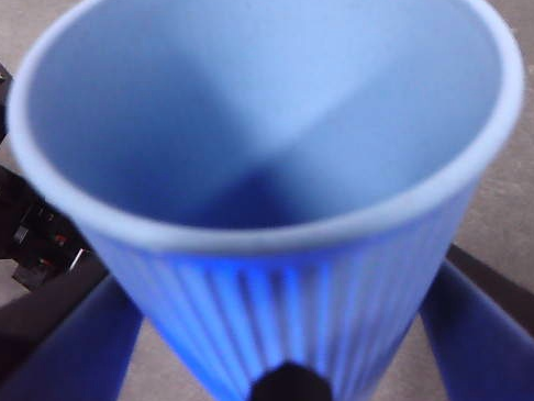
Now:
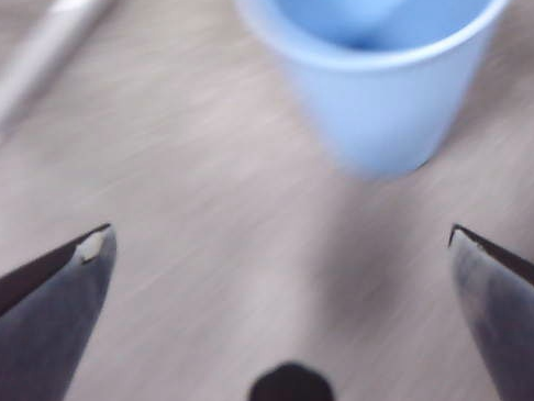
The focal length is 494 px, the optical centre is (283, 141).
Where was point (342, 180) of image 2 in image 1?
hidden
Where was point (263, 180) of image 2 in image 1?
hidden
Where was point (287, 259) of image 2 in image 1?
hidden
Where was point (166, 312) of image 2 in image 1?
out of view
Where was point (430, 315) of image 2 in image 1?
out of view
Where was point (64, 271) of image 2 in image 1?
on the gripper
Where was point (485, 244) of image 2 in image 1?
on the gripper
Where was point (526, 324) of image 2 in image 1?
on the gripper
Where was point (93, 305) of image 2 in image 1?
on the gripper
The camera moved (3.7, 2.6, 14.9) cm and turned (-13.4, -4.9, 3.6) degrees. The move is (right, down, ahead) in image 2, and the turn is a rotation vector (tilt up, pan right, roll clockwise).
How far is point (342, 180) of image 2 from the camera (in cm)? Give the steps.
Same point in image 1: hidden, so can't triangulate
Estimated depth ~ 23.4 cm
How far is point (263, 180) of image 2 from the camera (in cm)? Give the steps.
Same point in image 1: hidden, so can't triangulate
Estimated depth ~ 24.1 cm
